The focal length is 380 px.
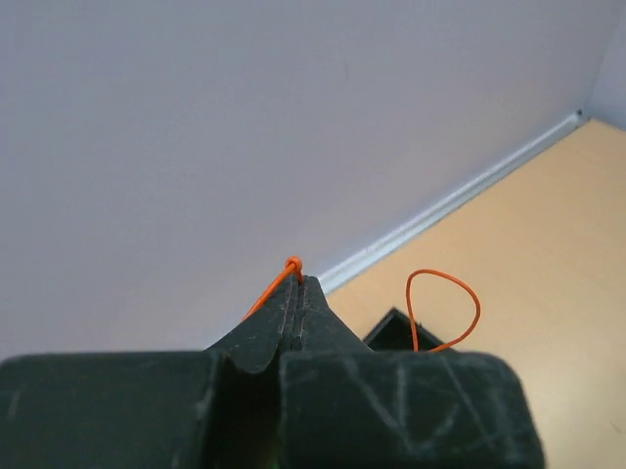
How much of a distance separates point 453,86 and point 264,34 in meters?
0.299

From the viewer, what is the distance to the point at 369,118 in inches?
18.89

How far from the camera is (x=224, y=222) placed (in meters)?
0.464

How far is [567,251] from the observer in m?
0.574

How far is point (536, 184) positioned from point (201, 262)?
56.9cm

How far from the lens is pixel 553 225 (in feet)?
1.988

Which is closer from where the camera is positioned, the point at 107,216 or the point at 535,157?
the point at 107,216

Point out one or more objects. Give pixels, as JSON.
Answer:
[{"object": "orange wire", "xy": [291, 264]}]

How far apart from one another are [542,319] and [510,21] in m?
0.403

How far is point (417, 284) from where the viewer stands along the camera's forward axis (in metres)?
0.593

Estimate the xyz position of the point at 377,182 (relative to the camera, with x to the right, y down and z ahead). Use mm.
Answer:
(92, -86, 573)

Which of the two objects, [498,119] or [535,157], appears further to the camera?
[535,157]

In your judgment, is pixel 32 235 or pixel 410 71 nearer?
pixel 32 235

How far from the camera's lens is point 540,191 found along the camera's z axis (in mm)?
649

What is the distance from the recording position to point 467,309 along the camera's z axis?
21.79 inches

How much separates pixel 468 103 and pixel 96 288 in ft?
1.821

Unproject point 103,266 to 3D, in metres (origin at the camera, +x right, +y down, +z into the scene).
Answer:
(-0.230, 0.028, 0.412)

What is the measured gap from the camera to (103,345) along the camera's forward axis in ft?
1.618
